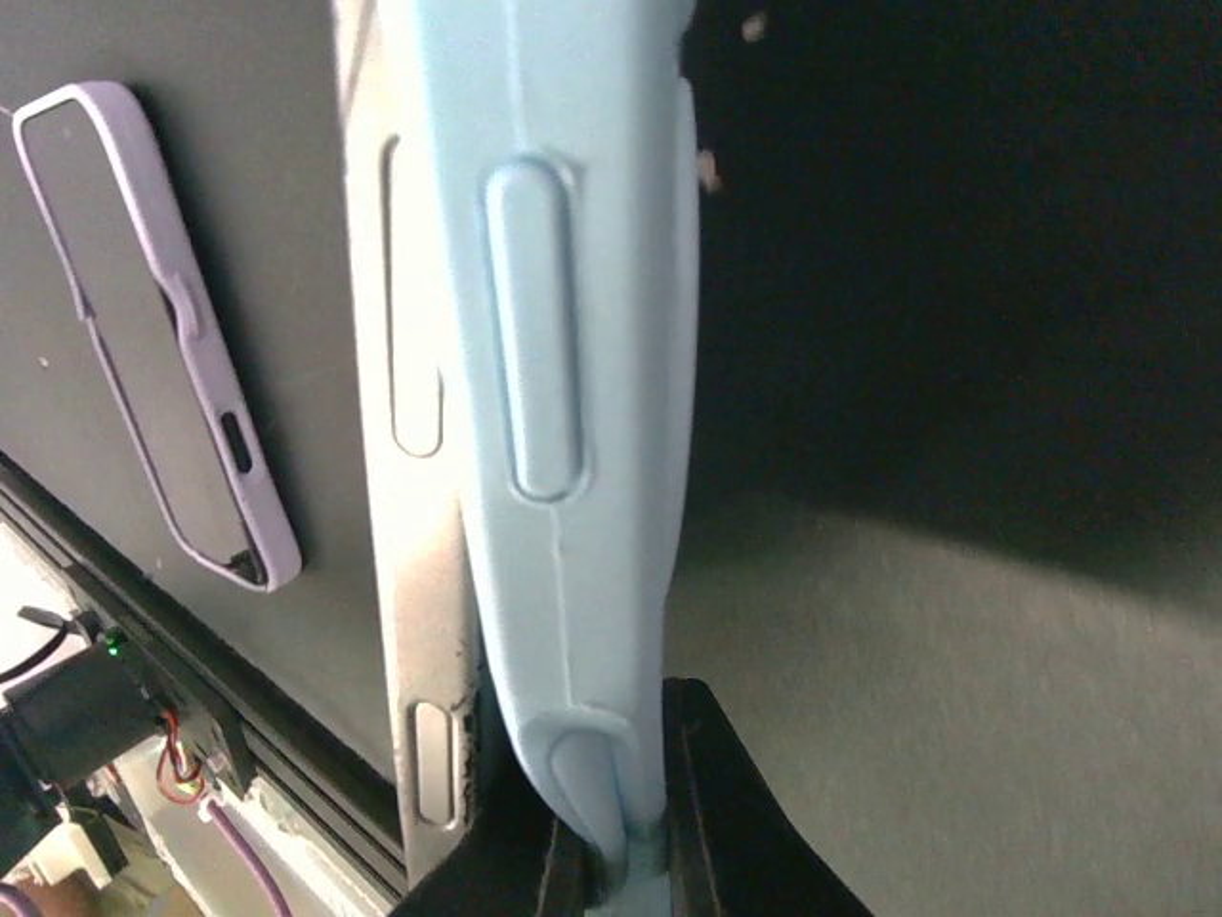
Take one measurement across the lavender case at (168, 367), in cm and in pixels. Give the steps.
True size ~ 15.1 cm
Edges: (64, 86), (251, 589)
Apparent size = sqrt((251 - 64)**2 + (589 - 86)**2) = 537 px
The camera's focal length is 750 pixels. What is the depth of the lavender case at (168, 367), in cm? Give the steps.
Depth = focal length * true size / apparent size = 750 * 15.1 / 537 = 21.1 cm
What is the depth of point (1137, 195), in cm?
7.3
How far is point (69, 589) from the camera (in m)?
0.48
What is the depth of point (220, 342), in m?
0.21
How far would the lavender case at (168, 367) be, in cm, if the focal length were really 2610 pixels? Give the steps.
Depth = focal length * true size / apparent size = 2610 * 15.1 / 537 = 73.4 cm
